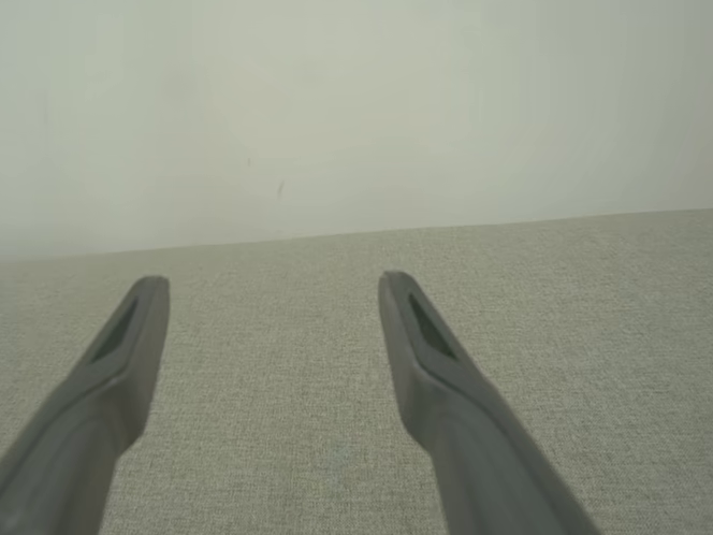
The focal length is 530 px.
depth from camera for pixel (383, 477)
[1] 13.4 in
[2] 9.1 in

[2]

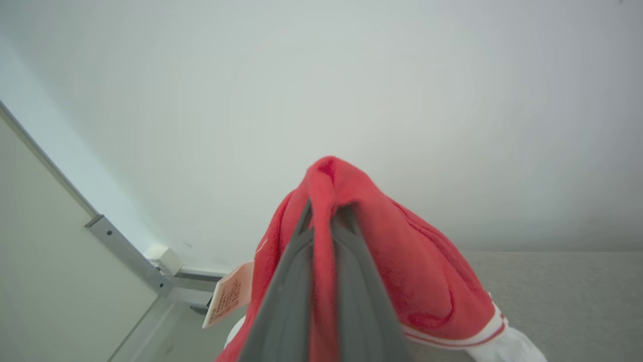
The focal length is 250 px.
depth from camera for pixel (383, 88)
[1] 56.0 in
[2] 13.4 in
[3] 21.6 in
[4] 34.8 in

[2]

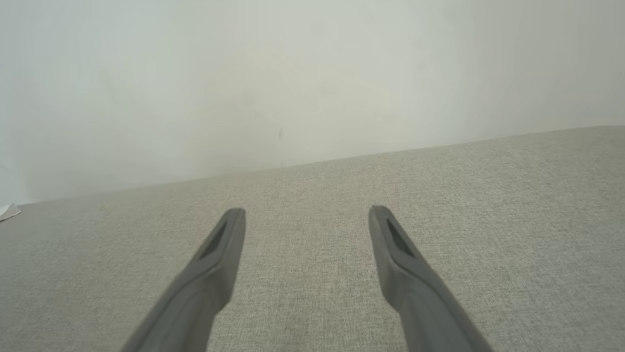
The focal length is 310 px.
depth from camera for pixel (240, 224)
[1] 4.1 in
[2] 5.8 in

[1]

